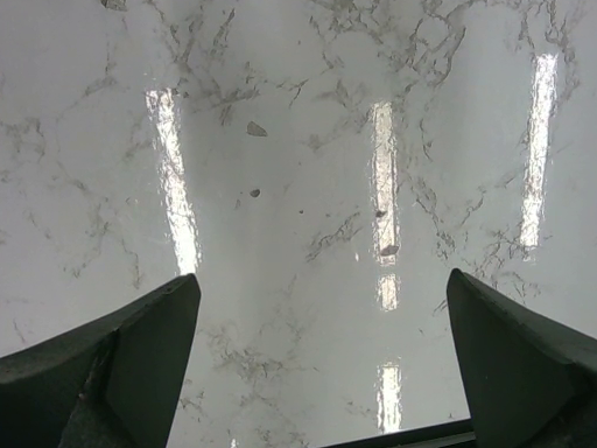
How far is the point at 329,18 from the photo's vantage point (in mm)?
225

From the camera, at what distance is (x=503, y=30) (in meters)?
0.236

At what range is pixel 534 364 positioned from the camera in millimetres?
84

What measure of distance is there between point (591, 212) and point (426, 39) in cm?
15.6

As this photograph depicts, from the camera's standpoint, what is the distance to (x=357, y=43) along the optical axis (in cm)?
23.0

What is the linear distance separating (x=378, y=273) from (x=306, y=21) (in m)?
0.145

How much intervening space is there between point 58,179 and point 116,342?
0.556 feet

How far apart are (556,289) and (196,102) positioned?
25.4 cm

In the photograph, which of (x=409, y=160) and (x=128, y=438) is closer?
(x=128, y=438)

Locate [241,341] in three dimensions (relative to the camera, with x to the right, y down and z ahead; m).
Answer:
(-0.034, 0.070, 0.276)

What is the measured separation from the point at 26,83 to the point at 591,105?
0.300 m

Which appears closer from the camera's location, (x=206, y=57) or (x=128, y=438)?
(x=128, y=438)

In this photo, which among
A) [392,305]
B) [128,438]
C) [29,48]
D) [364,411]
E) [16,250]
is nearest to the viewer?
[128,438]

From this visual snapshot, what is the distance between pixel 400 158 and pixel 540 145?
0.282 ft

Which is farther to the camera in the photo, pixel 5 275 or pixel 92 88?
pixel 5 275

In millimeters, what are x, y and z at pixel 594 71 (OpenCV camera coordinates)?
(168, -87, 249)

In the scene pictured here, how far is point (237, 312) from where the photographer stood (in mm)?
270

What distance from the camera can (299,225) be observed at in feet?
0.845

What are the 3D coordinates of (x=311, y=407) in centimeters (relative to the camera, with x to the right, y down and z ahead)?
(0.9, 12.1, 29.8)

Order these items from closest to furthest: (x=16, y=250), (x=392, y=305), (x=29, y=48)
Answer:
1. (x=29, y=48)
2. (x=16, y=250)
3. (x=392, y=305)

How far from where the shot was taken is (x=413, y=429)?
316mm

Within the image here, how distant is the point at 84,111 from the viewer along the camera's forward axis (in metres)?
0.226

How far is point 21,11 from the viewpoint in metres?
0.211
